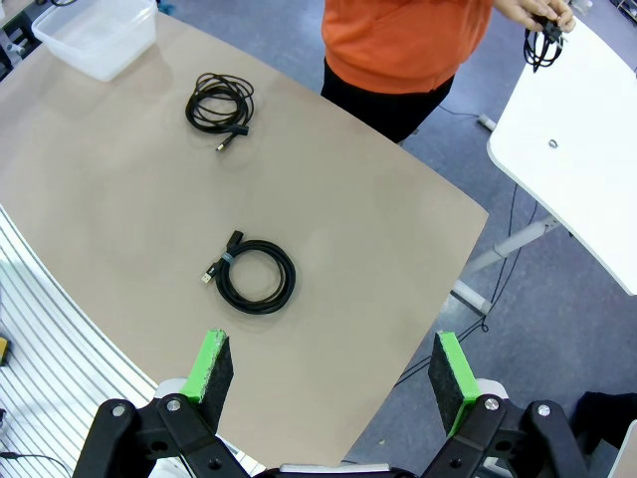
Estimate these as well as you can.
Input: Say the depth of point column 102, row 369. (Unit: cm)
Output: about 60.9 centimetres
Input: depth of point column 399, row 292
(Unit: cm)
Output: about 58.7 centimetres
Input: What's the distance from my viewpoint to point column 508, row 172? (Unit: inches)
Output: about 28.8 inches
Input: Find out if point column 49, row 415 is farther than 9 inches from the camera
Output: yes
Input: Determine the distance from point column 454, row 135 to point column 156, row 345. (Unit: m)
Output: about 1.818 metres
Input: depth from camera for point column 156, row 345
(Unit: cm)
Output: about 51.2 centimetres
